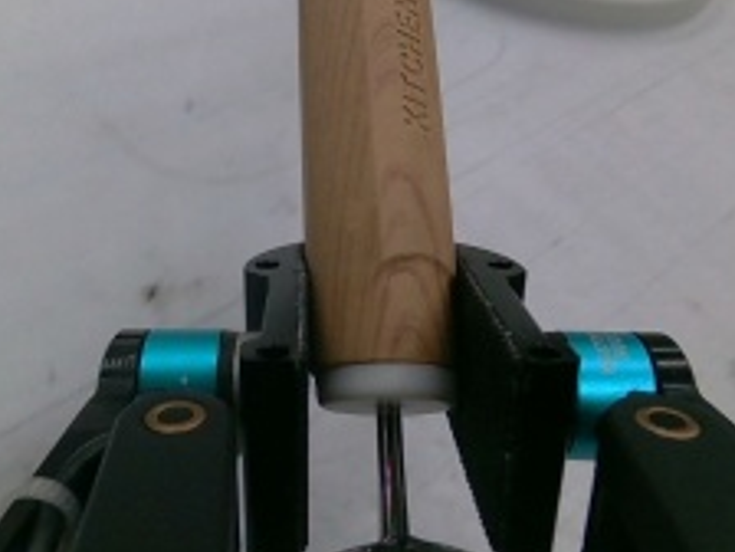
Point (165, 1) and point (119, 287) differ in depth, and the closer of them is point (119, 287).
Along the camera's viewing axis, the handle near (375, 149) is 90mm out.
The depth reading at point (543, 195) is 206mm.
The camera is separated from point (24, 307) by 139mm.
